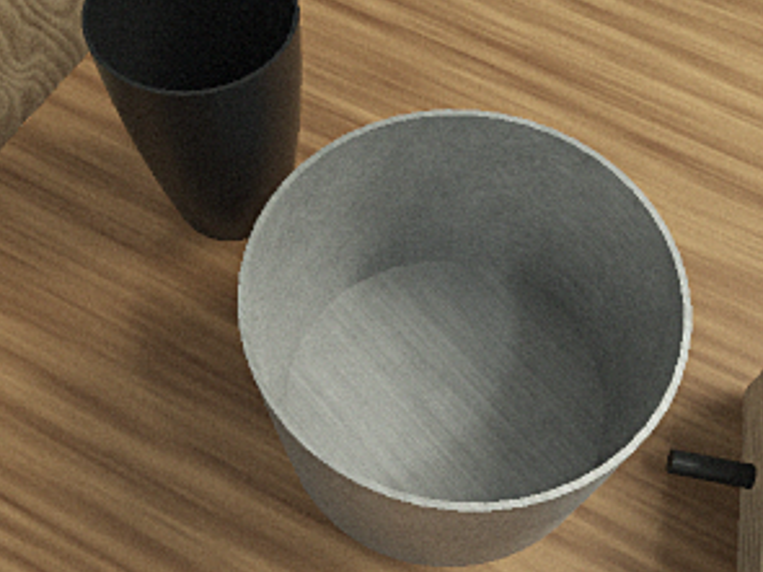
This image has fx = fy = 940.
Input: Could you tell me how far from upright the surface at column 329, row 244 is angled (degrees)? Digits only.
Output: 3
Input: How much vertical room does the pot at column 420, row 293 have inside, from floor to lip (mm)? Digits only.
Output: 81
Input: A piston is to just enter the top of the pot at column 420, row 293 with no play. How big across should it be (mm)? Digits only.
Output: 123
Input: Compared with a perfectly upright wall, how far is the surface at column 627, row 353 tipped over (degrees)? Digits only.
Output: 3
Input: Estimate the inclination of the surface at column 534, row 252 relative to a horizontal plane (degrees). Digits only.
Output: 87
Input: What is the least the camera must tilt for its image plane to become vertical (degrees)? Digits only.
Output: 61
